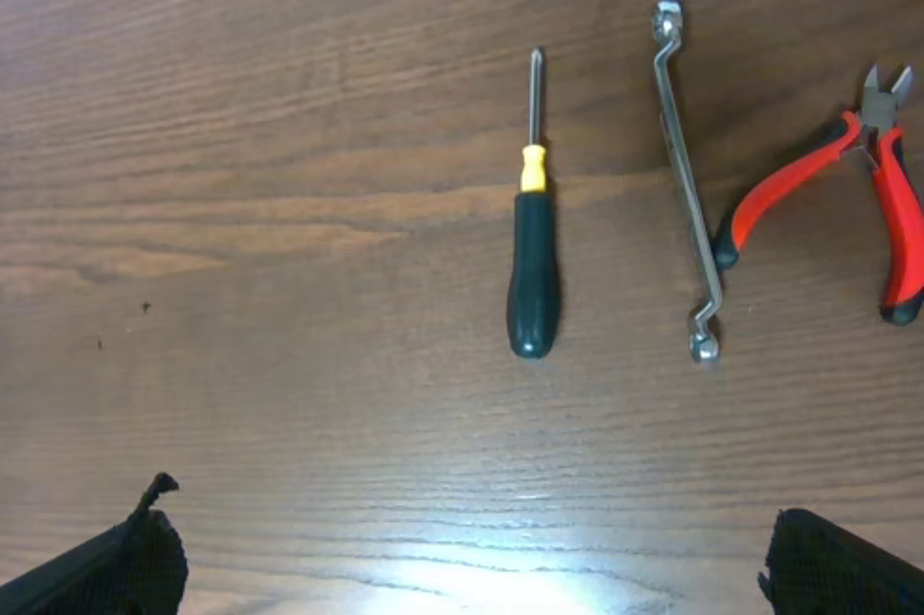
Taken left-right from the claw, the screwdriver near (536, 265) is located 0.029 metres to the right.
To bring the jaws onto the red-handled pliers vertically in the wrist view, the gripper should travel 0.044 metres up.
The lateral correction needed for the red-handled pliers is to the right.
From the viewpoint of this photo, the red-handled pliers are 0.251 metres away.
The forward offset of the screwdriver from the gripper's fingertips along the tool axis is 0.195 metres.
